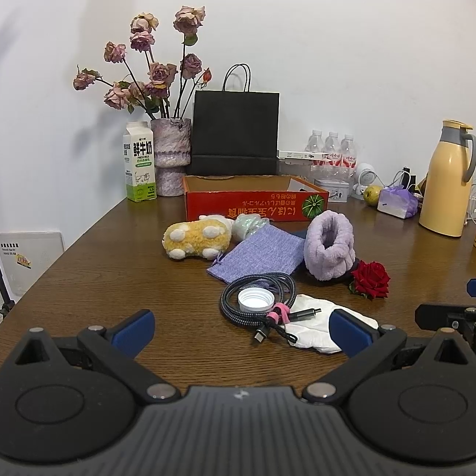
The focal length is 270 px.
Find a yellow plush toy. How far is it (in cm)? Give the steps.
Location: (207, 237)
Edges: (163, 237), (230, 237)
Apparent size = 230 - 163 = 67 px
Physical size: about 10.3 cm
Depth = focal length * physical size / apparent size = 270 * 10.3 / 67 = 41.5 cm
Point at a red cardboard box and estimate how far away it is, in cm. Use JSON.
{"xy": [279, 197], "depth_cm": 58.5}
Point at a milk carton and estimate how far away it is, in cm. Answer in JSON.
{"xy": [138, 137], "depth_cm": 68.6}
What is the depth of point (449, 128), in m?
0.52
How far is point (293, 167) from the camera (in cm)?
81.0
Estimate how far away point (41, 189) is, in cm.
85.3
